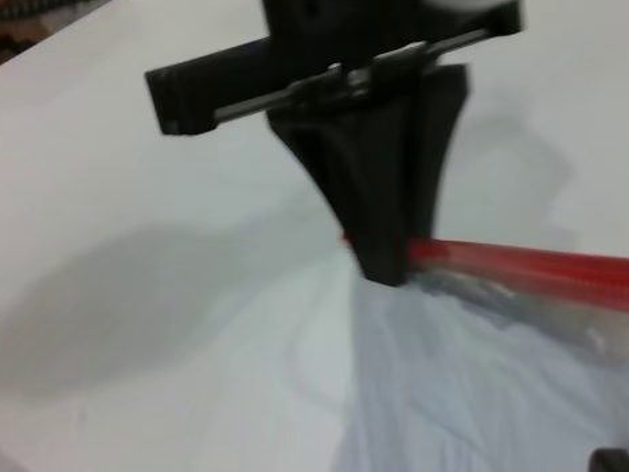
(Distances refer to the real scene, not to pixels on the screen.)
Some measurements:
- the spot at pixel [8, 199] to the spot at pixel [27, 67] straight line: 0.156 m
- the spot at pixel [8, 199] behind the spot at pixel [514, 152] (depth): 0.150 m
- 3D distance between the spot at pixel [105, 57] and the spot at pixel [514, 152]: 0.378 m
- the spot at pixel [105, 57] z-depth: 0.707 m
- camera-to-spot at pixel [270, 279] distance: 0.505 m
- 3D dist the spot at pixel [75, 55] to the spot at pixel [247, 203]: 0.273 m
